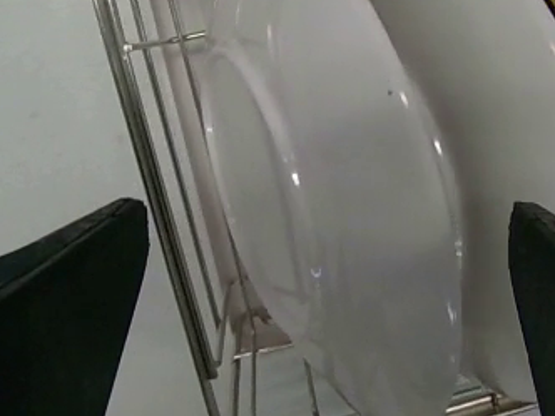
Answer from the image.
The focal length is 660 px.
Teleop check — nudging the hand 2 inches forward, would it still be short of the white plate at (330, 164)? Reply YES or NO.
NO
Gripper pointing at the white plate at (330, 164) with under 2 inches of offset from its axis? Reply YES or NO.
YES
